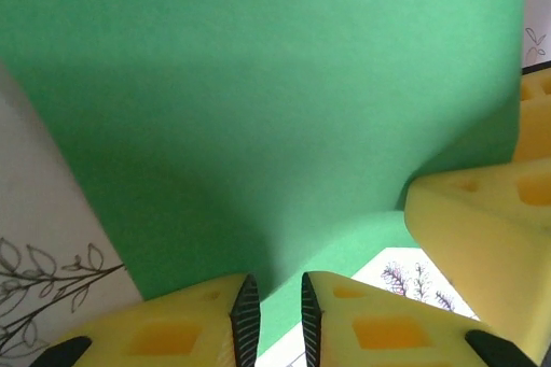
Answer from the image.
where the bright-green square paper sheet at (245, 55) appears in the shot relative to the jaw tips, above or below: above
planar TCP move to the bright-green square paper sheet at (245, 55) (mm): 6 left / 52 up
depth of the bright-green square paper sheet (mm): 74
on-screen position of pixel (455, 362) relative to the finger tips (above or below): below
